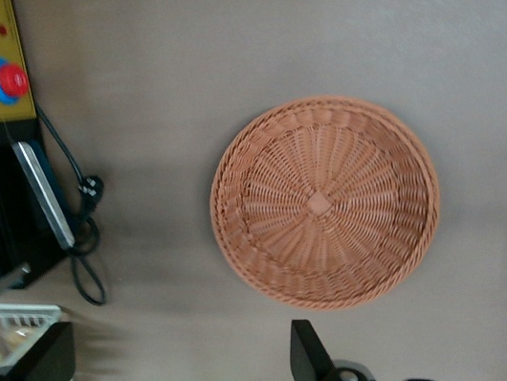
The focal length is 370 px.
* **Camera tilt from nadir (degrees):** 16
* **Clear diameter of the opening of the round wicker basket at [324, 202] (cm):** 27.4
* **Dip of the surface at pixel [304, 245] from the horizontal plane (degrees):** 1
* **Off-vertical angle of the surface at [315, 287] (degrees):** 34
